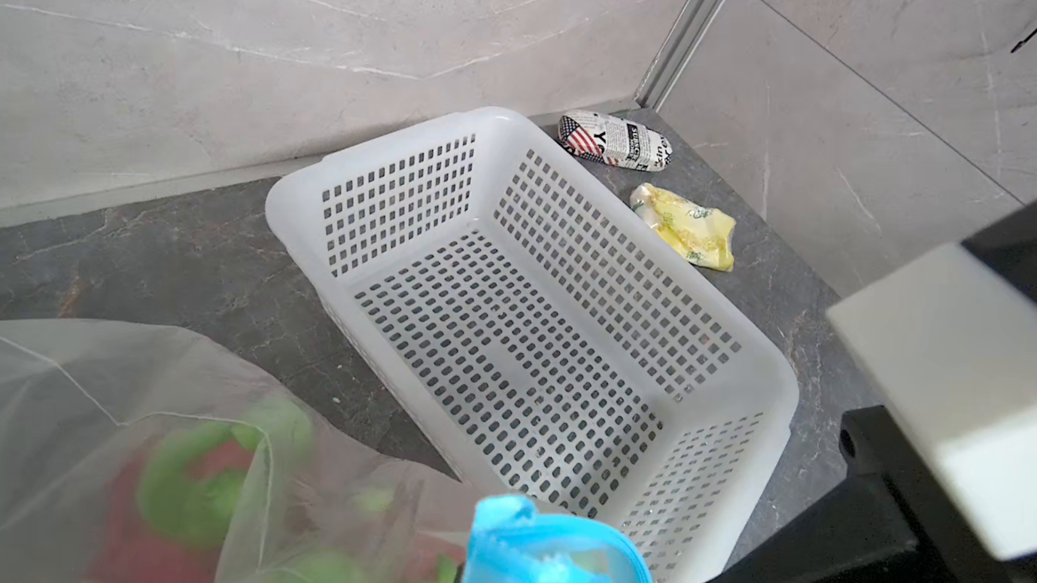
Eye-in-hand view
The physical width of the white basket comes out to 355 millimeters.
